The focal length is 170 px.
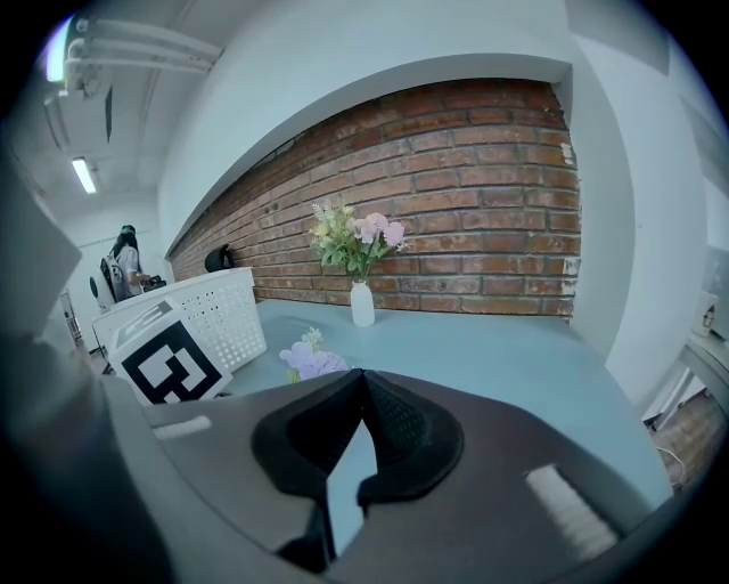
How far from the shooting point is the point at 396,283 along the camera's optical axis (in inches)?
21.07

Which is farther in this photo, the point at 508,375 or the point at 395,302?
the point at 395,302

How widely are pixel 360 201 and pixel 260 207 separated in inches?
21.45

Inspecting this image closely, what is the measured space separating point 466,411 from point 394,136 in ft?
1.97

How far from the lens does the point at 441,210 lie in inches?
16.65

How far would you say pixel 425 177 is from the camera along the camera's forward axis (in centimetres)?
41.3

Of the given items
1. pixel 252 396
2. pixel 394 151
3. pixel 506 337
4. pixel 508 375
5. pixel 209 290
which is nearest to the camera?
pixel 252 396

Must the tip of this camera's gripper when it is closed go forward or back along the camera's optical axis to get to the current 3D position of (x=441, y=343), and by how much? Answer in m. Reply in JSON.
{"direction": "forward", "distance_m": 0.251}

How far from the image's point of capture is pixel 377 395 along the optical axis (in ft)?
0.28

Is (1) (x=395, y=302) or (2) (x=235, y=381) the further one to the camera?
(1) (x=395, y=302)

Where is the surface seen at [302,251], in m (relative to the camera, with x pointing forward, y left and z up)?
(0.672, 0.249, 0.137)

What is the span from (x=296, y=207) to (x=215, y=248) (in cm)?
97.7

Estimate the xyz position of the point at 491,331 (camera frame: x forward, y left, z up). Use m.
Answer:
(0.360, -0.314, -0.114)

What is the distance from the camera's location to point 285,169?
600 mm

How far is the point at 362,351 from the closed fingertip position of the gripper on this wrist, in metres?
0.28

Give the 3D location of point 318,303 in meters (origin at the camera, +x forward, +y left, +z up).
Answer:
(0.700, 0.188, -0.078)

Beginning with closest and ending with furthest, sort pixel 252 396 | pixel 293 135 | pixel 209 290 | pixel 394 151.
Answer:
pixel 252 396 < pixel 209 290 < pixel 394 151 < pixel 293 135

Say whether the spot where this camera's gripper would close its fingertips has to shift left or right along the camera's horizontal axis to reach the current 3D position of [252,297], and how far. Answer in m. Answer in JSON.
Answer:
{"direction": "left", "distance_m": 0.247}

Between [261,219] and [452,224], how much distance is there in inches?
32.26

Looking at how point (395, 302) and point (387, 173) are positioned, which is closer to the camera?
point (387, 173)

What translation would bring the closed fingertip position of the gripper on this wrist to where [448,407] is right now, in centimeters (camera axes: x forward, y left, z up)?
(-4.7, -4.3, 0.1)

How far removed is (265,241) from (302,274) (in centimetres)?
27.9

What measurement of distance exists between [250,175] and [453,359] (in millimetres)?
1118

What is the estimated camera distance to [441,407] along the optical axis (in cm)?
6.0

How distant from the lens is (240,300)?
32.7 cm

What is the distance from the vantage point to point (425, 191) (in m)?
0.42

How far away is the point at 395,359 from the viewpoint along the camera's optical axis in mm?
331
